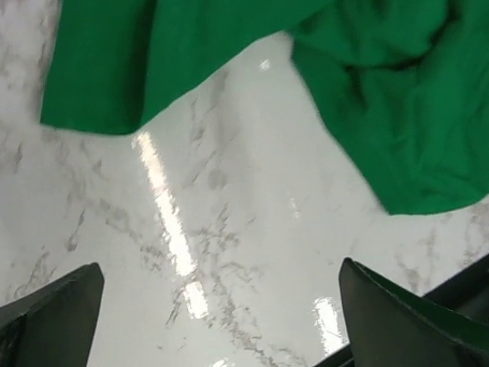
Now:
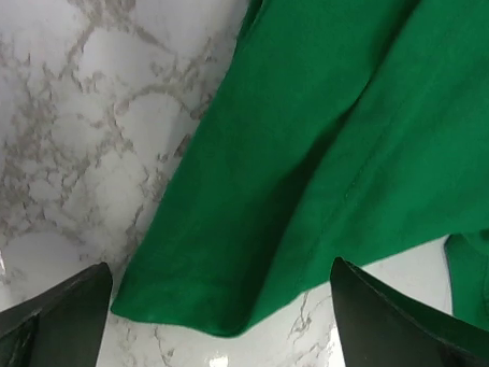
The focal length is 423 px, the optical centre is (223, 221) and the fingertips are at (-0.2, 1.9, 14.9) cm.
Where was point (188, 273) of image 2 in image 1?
[92, 90]
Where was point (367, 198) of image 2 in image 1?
[202, 3]
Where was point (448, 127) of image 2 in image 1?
out of view
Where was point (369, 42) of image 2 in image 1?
out of view
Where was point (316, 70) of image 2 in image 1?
out of view
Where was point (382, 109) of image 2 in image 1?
out of view
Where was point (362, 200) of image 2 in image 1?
[199, 5]
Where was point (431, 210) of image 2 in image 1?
[252, 8]
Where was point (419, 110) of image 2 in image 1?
out of view
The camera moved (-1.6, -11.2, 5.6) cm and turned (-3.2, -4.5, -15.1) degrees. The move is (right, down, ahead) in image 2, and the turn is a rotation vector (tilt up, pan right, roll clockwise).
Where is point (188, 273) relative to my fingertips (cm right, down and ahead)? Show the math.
Same point in image 1: (92, 90)
Lens distortion: small
Corrected for the turn = (92, 90) rotated by (3.2, 4.5, 15.1) degrees = (166, 41)
Parallax in y = 41 - 273 = -232 px
Pixels from centre = 41 - 221 = -180 px
Depth = (focal length · move down - pixels from centre · move ahead) / parallax = (423 · (-11.2) - (-180) · 5.6) / (-232) = (-4737.6 - (-1008)) / (-232) = -3729.6 / (-232) = 16.1 cm
Right of the camera = (x - centre x) · depth / focal length = (188 - 223) · 16.1 / 423 = -1.3 cm
Down from the camera = (y - centre y) · depth / focal length = (273 - 221) · 16.1 / 423 = 2.0 cm
Offset = (right, down, depth) - fingertips = (-1.3, 2.0, 16.1) - (-0.2, 1.9, 14.9) = (-1.1, 0.1, 1.2) cm
Is that point where the fingertips would close? maybe
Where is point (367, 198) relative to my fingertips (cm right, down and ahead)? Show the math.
Same point in image 1: (202, 3)
Lens distortion: small
Corrected for the turn = (202, 3) rotated by (3.2, 4.5, 15.1) degrees = (297, -22)
Parallax in y = -22 - 198 = -220 px
Pixels from centre = -22 - 221 = -243 px
Depth = (focal length · move down - pixels from centre · move ahead) / parallax = (423 · (-11.2) - (-243) · 5.6) / (-220) = (-4737.6 - (-1360.8)) / (-220) = -3376.8 / (-220) = 15.3 cm
Right of the camera = (x - centre x) · depth / focal length = (367 - 223) · 15.3 / 423 = 5.2 cm
Down from the camera = (y - centre y) · depth / focal length = (198 - 221) · 15.3 / 423 = -0.8 cm
Offset = (right, down, depth) - fingertips = (5.2, -0.8, 15.3) - (-0.2, 1.9, 14.9) = (5.4, -2.7, 0.4) cm
Is that point where the fingertips would close? no
